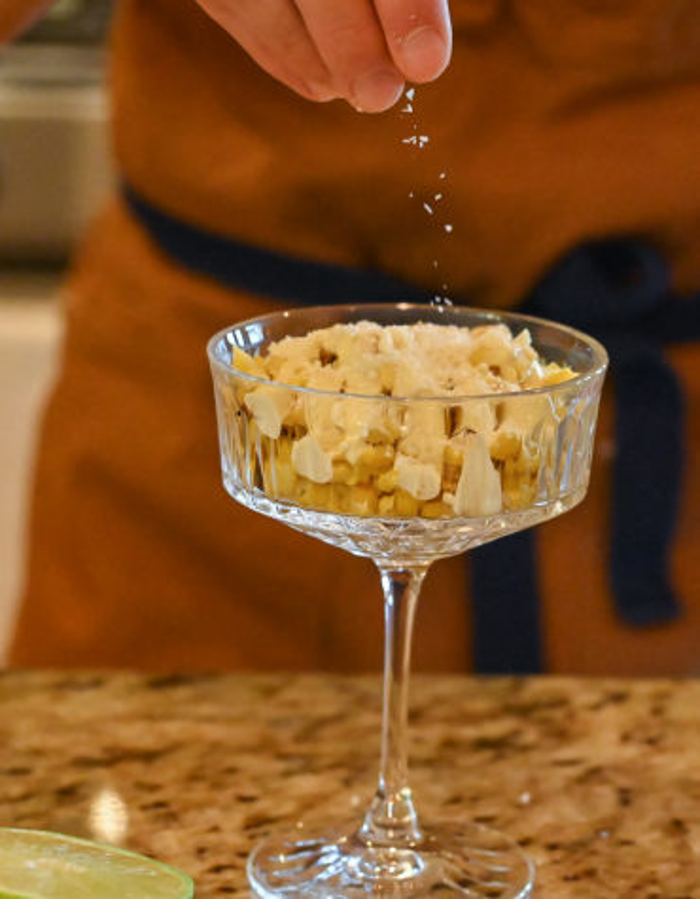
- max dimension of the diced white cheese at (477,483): 20 millimetres
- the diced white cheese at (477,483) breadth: 10 millimetres
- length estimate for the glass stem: 74 millimetres
